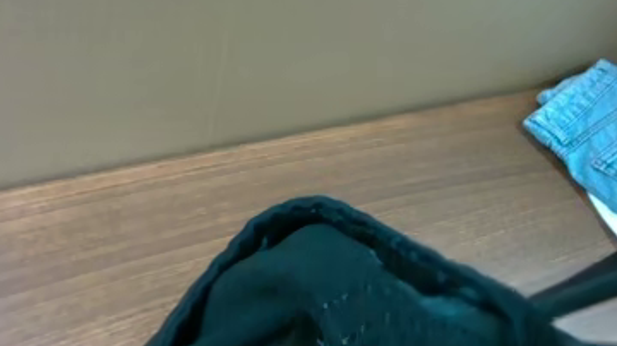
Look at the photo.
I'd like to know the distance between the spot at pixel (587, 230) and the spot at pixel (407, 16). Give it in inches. About 11.0 inches.
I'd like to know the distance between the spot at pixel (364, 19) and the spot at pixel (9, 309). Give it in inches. About 13.8 inches.
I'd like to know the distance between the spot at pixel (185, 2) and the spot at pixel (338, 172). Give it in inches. About 8.7 inches.
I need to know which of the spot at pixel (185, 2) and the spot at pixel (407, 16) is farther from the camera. The spot at pixel (407, 16).
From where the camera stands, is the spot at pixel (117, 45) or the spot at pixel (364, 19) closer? The spot at pixel (117, 45).
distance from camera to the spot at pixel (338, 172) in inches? About 21.3 inches.
